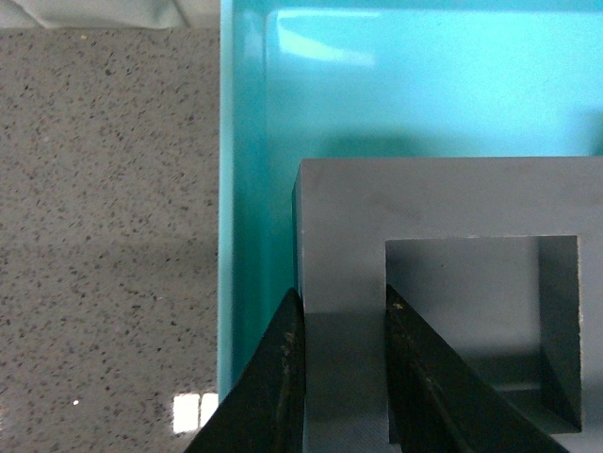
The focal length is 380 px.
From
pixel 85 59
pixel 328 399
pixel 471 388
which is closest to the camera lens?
pixel 471 388

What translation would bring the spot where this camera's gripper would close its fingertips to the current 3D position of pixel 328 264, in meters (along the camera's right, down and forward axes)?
(-0.004, -0.011, -0.015)

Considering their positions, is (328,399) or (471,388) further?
(328,399)

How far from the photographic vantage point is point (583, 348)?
3.62 inches

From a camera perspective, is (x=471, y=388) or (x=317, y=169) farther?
(x=317, y=169)

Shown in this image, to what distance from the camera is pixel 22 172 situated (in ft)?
0.67

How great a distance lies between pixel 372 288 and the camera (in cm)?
8.7

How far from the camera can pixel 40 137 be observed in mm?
208

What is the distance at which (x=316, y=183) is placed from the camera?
0.287ft

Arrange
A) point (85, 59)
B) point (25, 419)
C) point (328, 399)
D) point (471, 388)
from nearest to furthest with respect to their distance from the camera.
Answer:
point (471, 388)
point (328, 399)
point (25, 419)
point (85, 59)

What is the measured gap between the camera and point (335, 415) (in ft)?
0.28

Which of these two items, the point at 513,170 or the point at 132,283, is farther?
the point at 132,283

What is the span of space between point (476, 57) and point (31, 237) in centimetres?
27.2

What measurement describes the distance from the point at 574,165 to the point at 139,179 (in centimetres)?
19.5

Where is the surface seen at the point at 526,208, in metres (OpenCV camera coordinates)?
(0.054, -0.006, 0.090)

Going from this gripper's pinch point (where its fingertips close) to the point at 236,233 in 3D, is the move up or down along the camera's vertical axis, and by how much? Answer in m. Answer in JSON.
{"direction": "up", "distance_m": 0.018}

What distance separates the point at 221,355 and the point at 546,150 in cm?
21.7

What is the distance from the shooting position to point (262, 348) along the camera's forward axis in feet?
0.25

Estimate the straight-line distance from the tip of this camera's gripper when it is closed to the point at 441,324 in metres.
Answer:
0.03

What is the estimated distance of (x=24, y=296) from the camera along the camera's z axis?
0.645 ft

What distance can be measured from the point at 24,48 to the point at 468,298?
0.863 feet

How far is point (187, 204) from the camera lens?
206 mm

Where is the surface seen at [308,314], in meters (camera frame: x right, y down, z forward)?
(0.002, 0.019, 0.086)

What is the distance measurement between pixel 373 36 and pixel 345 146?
0.232 ft

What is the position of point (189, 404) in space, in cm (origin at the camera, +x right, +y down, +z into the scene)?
(-5.7, 8.9, 19.3)

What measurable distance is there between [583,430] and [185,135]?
0.21m

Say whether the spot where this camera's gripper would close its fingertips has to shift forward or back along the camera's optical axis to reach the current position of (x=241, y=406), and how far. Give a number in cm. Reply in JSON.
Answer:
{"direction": "back", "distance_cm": 3.9}
